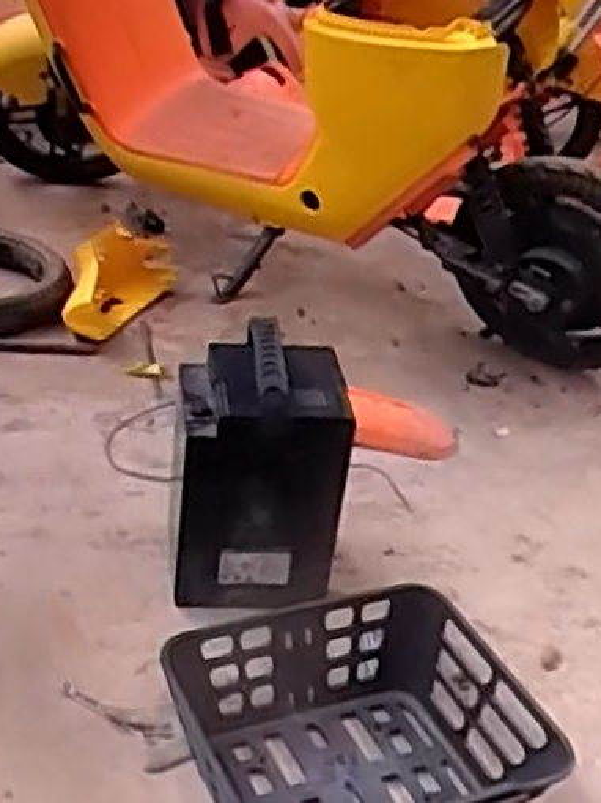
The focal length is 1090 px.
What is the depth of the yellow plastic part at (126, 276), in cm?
172.9
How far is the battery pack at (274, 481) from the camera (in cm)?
122.1
